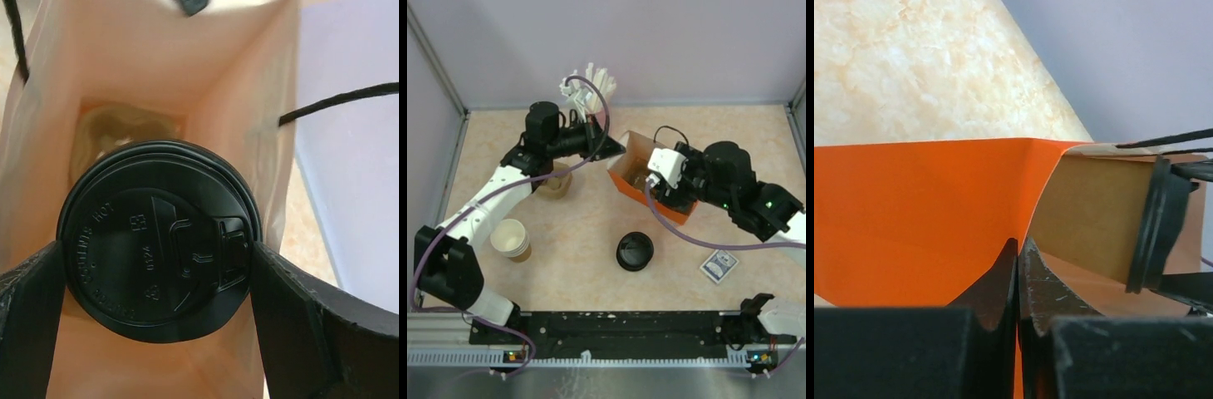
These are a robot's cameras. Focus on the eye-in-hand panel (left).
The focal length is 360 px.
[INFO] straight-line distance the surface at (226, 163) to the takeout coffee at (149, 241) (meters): 0.043
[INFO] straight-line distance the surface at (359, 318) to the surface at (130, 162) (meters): 0.093
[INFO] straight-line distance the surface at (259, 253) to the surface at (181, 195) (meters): 0.036
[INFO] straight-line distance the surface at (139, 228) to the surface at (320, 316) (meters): 0.076
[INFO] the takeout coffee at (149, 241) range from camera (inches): 5.5
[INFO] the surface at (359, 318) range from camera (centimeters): 8.0
